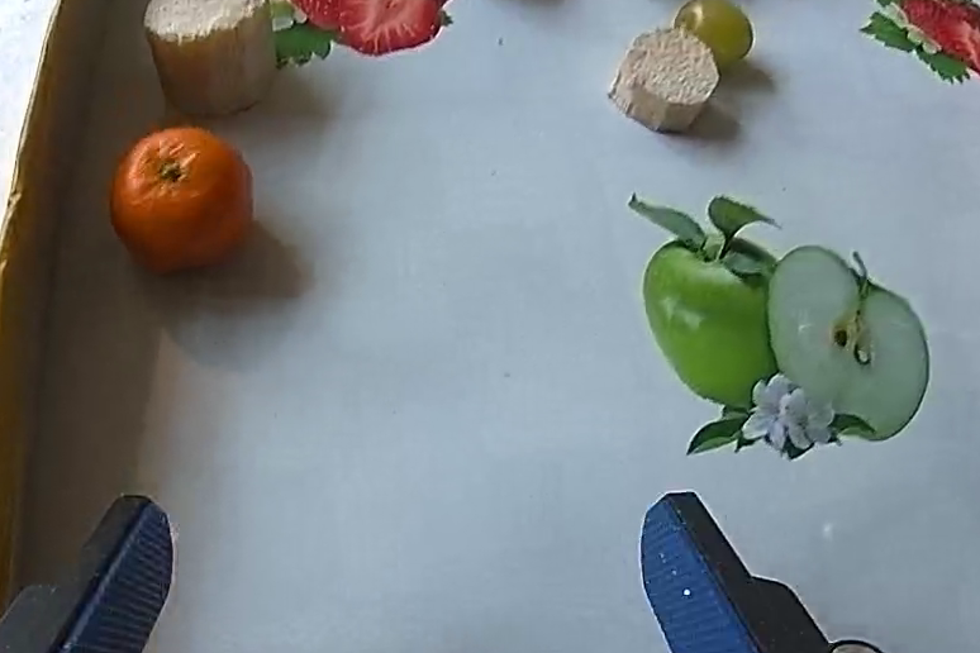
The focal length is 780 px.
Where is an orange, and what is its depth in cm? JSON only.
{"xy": [179, 186], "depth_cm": 17.6}
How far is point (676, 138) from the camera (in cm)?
22.5
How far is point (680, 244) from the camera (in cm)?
20.6
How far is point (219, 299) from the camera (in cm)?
19.3
